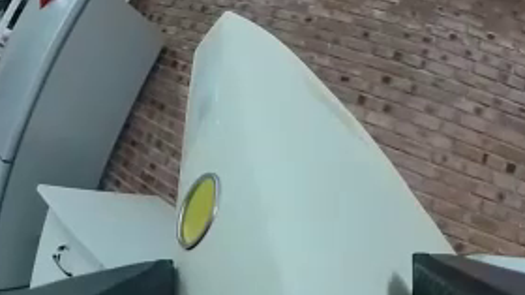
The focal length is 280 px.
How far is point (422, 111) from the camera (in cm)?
109.0
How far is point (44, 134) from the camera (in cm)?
93.1
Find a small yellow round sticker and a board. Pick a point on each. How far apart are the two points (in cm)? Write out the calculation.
Small yellow round sticker: pixel (199, 205), depth ~ 9.8 cm
Board: pixel (284, 290), depth ~ 6.9 cm
Difference across the image ~ 3.6 cm
Depth difference = 9.8 - 6.9 = 2.9 cm
Total distance = sqrt(difference across the image**2 + depth difference**2) = sqrt(3.6**2 + 2.9**2) = 4.6 cm
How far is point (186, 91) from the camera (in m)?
1.370
